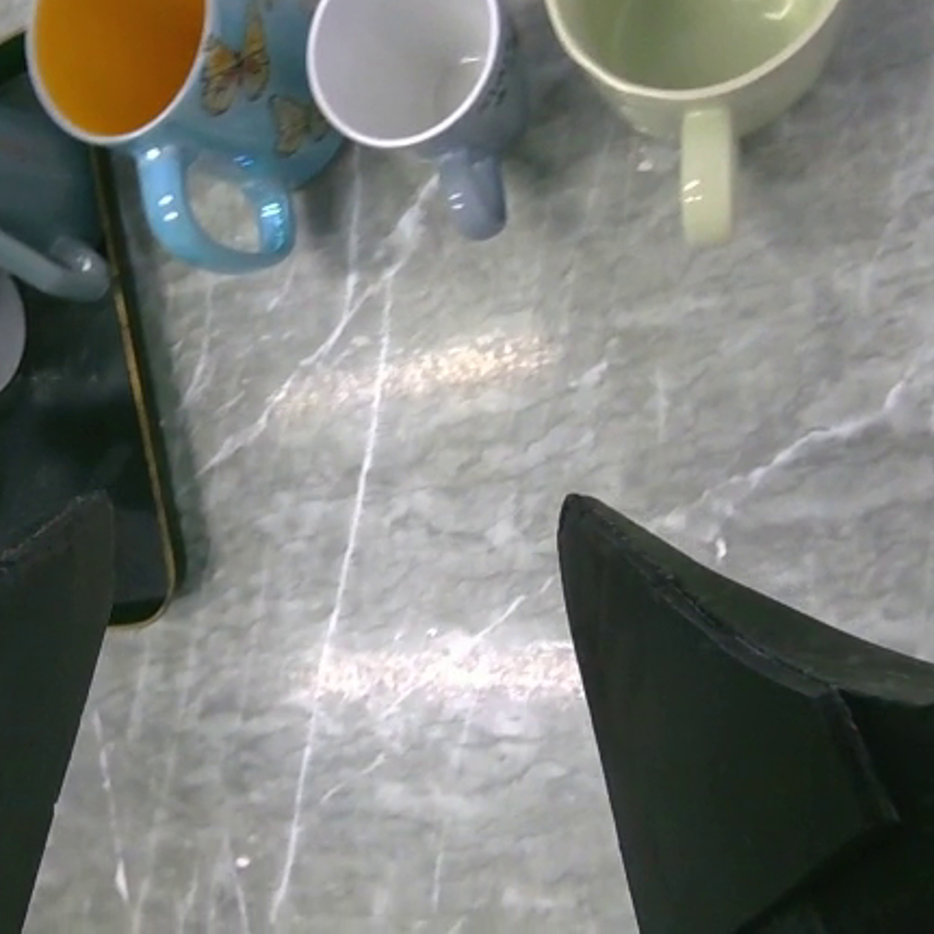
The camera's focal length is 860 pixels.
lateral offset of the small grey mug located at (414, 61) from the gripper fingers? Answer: 2.3 cm right
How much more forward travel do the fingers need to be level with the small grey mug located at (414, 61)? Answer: 23.3 cm
